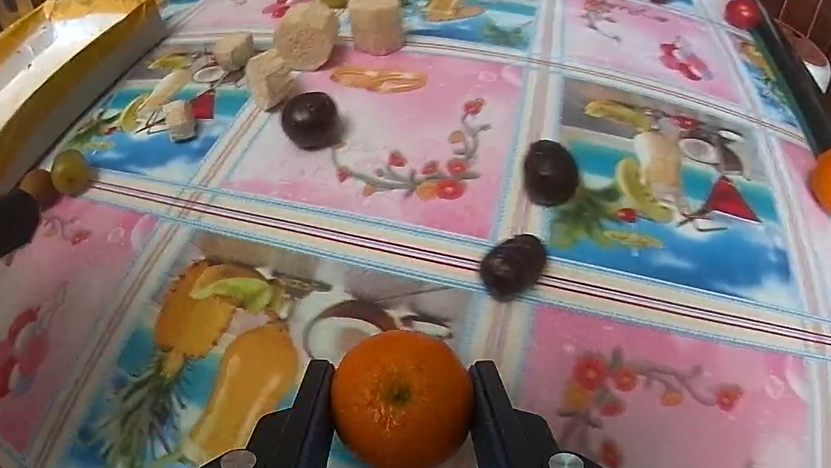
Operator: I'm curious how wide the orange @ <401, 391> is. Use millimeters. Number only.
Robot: 32
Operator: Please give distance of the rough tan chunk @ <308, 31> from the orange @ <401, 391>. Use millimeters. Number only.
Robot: 212
